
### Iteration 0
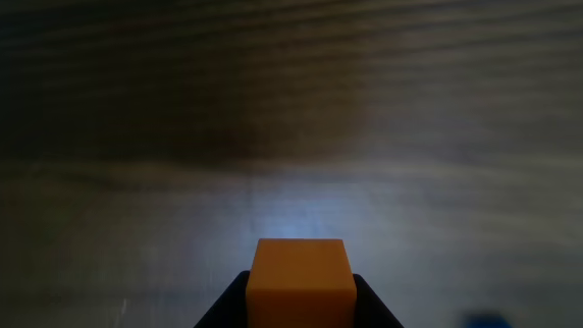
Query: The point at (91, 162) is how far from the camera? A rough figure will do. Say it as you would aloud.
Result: seventeen centimetres
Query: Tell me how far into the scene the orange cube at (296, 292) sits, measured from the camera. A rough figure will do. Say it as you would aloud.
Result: eight centimetres
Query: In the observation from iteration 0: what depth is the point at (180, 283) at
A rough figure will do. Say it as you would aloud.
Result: eighteen centimetres

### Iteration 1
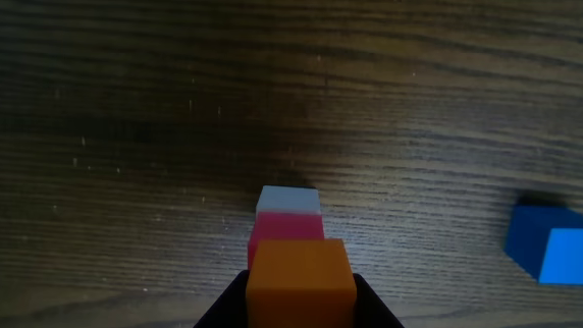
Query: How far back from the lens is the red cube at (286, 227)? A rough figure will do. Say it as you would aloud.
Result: twelve centimetres
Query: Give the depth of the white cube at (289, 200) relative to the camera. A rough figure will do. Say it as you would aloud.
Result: fourteen centimetres

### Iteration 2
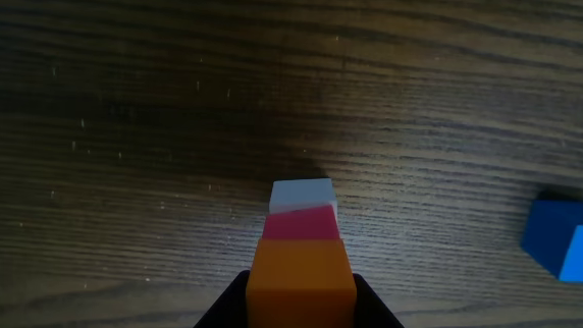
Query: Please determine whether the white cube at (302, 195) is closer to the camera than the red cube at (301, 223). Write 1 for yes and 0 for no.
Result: 0
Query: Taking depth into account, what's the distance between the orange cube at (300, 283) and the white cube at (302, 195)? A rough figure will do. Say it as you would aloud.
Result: five centimetres
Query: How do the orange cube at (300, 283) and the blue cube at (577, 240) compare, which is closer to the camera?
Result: the orange cube
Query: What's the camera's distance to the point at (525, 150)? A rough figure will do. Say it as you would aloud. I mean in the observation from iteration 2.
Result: fourteen centimetres
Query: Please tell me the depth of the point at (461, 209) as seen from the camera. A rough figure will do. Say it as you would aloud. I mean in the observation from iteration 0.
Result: eighteen centimetres
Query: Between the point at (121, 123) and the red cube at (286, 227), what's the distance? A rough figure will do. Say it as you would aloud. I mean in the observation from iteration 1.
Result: nine centimetres
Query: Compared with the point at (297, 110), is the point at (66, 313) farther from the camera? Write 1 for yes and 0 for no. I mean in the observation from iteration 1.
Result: 1
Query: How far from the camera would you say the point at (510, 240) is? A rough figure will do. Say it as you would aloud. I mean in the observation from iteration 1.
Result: sixteen centimetres
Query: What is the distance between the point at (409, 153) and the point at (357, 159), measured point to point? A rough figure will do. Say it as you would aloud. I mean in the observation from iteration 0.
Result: three centimetres
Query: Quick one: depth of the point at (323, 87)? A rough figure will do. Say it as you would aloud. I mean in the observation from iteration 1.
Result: fifteen centimetres
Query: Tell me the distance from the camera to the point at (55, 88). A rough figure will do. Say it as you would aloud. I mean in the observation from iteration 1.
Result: fifteen centimetres
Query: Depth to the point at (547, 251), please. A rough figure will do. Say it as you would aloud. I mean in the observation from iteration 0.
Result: nineteen centimetres
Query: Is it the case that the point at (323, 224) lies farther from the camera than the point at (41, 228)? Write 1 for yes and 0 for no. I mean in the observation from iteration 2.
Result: 0
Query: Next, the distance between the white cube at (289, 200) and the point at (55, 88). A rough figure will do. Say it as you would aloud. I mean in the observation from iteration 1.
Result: twelve centimetres
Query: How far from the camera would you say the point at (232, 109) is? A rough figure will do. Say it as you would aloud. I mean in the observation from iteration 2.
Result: fourteen centimetres
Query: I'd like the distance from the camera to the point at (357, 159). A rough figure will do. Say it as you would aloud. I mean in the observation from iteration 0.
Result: seventeen centimetres
